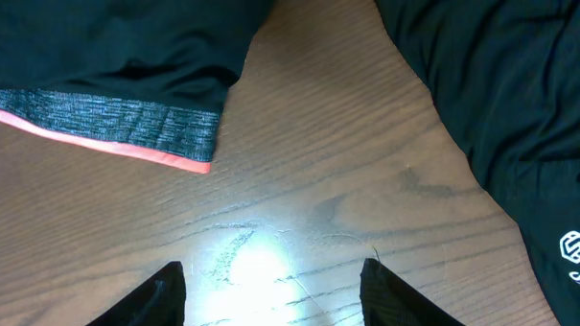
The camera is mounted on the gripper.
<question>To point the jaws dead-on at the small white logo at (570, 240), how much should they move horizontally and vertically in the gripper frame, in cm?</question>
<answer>right: 22.1 centimetres, down: 7.0 centimetres</answer>
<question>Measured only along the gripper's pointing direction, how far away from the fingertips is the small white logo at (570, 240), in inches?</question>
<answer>4.6 inches</answer>
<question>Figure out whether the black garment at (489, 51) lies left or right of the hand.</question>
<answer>right</answer>
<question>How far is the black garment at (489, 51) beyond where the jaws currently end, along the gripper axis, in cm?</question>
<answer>16.7 centimetres</answer>
